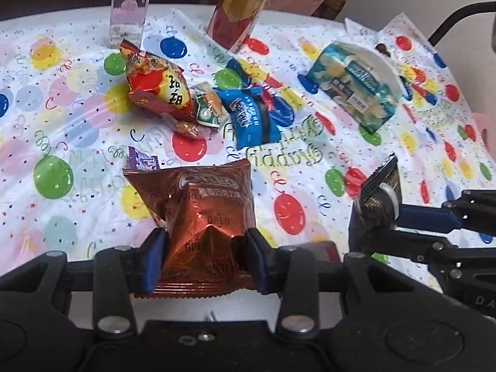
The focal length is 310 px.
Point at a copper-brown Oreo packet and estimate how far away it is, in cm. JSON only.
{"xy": [204, 212], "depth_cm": 15.0}
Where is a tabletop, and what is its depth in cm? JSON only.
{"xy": [4, 136], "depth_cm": 31.6}
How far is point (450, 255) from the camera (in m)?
0.132
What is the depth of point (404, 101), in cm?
58.3
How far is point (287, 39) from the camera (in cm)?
56.5
